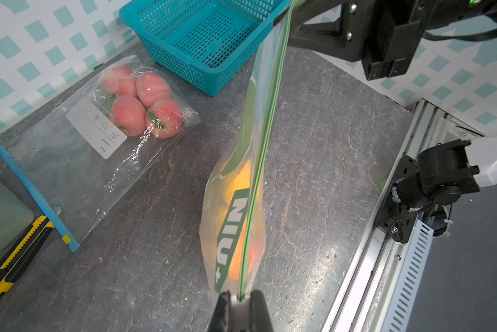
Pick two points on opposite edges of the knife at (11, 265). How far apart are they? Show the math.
Actual size ≈ 4.0 cm
Opposite edges: (3, 258), (22, 274)
Size in the image = sqrt((22 - 3)^2 + (274 - 258)^2) = 25 px
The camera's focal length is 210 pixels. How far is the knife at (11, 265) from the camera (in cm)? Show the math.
Distance = focal length * actual size / size in the image = 210 * 4.0 / 25 = 33.6 cm
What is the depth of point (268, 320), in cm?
7.7
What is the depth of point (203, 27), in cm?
61.2
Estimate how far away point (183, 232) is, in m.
0.400
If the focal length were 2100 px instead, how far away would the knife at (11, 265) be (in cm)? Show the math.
Distance = focal length * actual size / size in the image = 2100 * 4.0 / 25 = 336.0 cm
